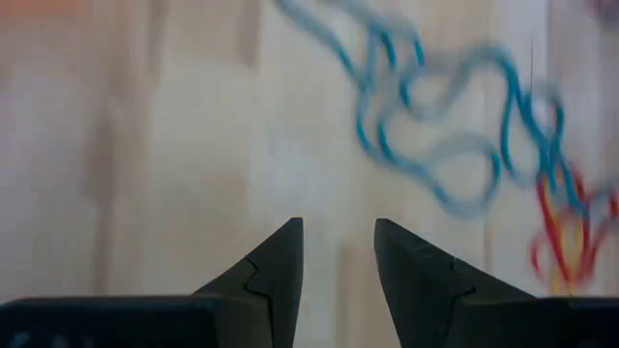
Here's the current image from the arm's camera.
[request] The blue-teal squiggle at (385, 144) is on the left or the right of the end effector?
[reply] right
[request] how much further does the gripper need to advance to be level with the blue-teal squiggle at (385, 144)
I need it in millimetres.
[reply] 62 millimetres
